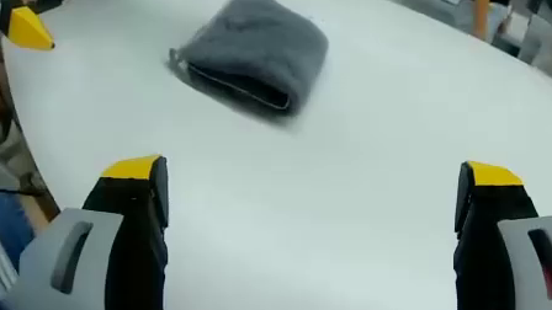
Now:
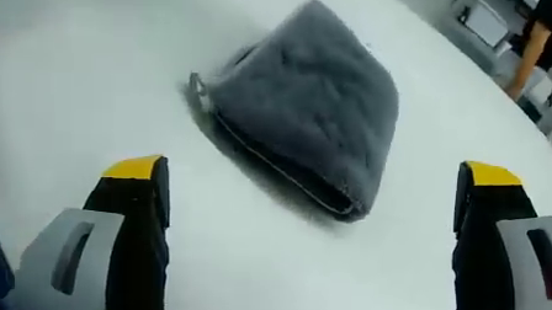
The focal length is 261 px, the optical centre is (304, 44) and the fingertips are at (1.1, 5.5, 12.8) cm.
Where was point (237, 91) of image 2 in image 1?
[200, 48]
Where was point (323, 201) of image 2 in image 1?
[268, 101]
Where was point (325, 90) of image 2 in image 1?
[258, 35]
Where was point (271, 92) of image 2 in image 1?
[222, 44]
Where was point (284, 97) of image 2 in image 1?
[231, 45]
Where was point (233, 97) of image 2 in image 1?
[198, 52]
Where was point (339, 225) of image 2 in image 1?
[285, 120]
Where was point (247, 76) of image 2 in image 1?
[205, 40]
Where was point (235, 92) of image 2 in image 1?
[199, 50]
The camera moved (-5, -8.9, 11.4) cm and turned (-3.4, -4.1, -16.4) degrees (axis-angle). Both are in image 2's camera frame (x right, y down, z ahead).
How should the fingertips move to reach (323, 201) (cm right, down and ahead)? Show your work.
Same point in image 1: (268, 101)
Lens distortion: too large to triangulate
Depth by eye: about 18.2 cm
Right of the camera: about 1.5 cm
Down from the camera: about 12.6 cm
From the fingertips = (right, down, depth) - fingertips = (1.5, 12.6, 18.2) - (1.1, 5.5, 12.8) = (0.4, 7.1, 5.4) cm
Would closing now pinch that exact spot? no
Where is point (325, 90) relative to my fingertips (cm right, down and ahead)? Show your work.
Same point in image 1: (258, 35)
Lens distortion: small
Without the rotation = (258, 35) rotated by (3.4, 4.1, 16.4) degrees = (283, 10)
Parallax in y = 10 - 90 = -80 px
Pixels from centre = 10 - 44 = -34 px
Depth = (focal length * move down - pixels from centre * move ahead) / parallax = (261 * (-8.9) - (-34) * 11.4) / (-80) = (-2322.9 - (-387.6)) / (-80) = -1935.3 / (-80) = 24.2 cm
Right of the camera = (x - centre x) * depth / focal length = (325 - 304) * 24.2 / 261 = 1.9 cm
Down from the camera = (y - centre y) * depth / focal length = (90 - 44) * 24.2 / 261 = 4.3 cm
From the fingertips = (right, down, depth) - fingertips = (1.9, 4.3, 24.2) - (1.1, 5.5, 12.8) = (0.8, -1.2, 11.4) cm
Would closing now pinch that exact spot? no
